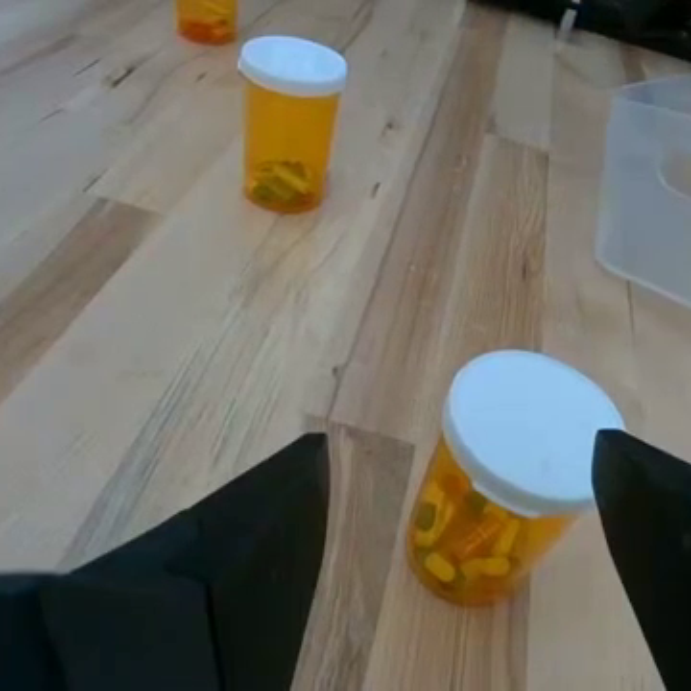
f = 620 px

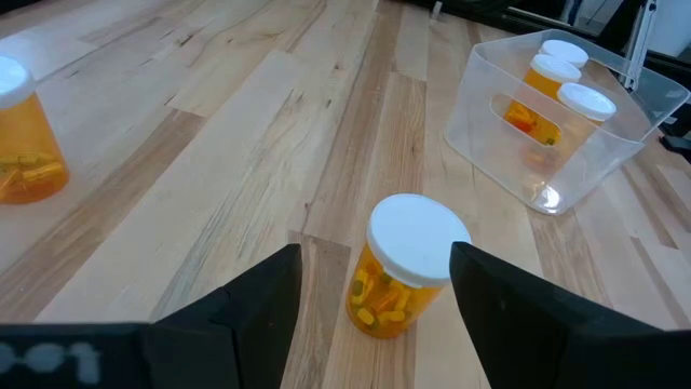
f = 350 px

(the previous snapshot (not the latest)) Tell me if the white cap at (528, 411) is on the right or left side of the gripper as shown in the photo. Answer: right
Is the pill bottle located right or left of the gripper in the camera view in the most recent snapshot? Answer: right
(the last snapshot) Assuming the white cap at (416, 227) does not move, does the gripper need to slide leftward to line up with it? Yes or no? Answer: No.
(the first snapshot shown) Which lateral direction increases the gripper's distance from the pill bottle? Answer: left
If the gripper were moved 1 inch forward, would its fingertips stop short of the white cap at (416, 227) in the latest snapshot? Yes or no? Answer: Yes.
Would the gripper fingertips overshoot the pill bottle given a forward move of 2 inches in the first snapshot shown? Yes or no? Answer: Yes.
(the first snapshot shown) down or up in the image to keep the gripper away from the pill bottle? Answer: up
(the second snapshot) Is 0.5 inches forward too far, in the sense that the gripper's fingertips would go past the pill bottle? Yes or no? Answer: No.
